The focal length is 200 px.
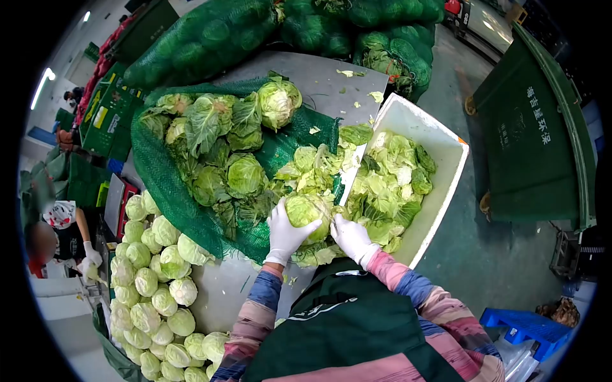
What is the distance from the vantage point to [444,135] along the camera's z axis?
2.334ft

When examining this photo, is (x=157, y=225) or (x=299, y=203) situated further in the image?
(x=157, y=225)

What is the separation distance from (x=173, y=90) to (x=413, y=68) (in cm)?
93.2

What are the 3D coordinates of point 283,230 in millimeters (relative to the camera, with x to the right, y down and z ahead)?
(-69, 81, 438)

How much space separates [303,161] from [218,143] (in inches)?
11.34

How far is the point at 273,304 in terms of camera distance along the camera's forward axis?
364mm

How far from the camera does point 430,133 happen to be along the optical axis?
2.546 feet

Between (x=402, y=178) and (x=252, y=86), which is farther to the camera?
(x=402, y=178)

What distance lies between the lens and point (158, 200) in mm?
452

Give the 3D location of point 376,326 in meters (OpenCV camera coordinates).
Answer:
(0.078, 0.165, 0.196)

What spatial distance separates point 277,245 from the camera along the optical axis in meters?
0.422

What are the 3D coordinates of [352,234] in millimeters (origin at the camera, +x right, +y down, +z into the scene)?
(87, 90, 432)

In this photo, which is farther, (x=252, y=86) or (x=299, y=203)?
(x=252, y=86)

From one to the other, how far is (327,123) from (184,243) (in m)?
0.612

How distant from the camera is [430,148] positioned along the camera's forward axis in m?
0.881

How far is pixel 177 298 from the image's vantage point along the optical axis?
518 millimetres

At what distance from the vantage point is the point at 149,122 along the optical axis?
0.387 m

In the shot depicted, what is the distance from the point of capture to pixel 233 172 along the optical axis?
0.541m

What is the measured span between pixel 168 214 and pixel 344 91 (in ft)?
2.366

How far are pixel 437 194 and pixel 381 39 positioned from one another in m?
0.732

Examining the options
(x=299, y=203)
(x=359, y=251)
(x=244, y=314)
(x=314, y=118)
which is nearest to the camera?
(x=244, y=314)

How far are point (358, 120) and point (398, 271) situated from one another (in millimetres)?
492

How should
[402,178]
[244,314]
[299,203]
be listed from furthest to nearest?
1. [402,178]
2. [299,203]
3. [244,314]
